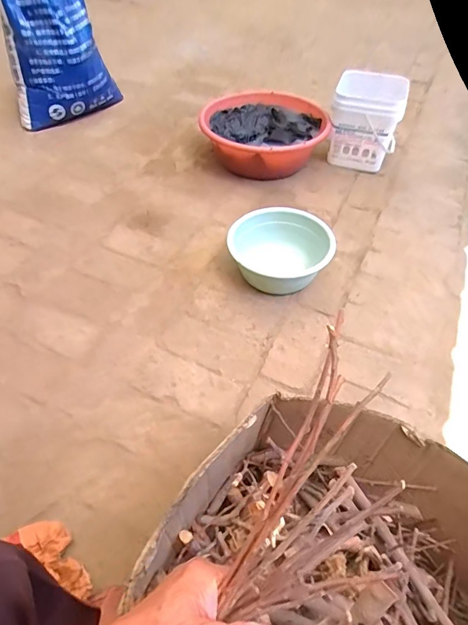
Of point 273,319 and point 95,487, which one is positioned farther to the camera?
point 273,319

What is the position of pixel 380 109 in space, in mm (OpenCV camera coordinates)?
(469, -651, 1271)

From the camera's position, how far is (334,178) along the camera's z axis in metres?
1.36

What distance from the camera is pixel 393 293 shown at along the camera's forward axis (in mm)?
1032

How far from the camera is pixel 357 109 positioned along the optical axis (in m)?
1.27

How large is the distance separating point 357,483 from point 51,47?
1.68 metres

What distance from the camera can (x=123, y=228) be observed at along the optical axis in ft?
4.05

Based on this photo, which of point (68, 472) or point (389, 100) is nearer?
point (68, 472)

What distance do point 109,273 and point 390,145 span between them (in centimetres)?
101.9

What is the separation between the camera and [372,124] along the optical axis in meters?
1.28

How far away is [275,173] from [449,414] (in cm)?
90.3

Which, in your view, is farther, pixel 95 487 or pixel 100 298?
pixel 100 298

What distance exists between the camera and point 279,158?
128.6cm

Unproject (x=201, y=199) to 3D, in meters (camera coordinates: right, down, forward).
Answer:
(-0.107, -0.364, 1.284)

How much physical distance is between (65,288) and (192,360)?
38.9cm

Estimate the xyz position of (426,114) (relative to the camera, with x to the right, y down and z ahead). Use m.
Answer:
(0.825, -0.847, 1.701)

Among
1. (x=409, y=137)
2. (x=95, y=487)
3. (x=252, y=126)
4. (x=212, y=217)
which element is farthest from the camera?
(x=409, y=137)

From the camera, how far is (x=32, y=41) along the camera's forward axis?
137.5 centimetres

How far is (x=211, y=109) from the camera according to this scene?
140.2 cm

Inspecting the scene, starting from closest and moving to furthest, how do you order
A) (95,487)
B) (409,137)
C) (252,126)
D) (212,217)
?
(95,487) → (212,217) → (252,126) → (409,137)

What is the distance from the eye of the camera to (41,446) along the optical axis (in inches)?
30.20

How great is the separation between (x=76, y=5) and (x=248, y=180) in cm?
92.1

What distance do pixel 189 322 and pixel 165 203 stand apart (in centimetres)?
43.0
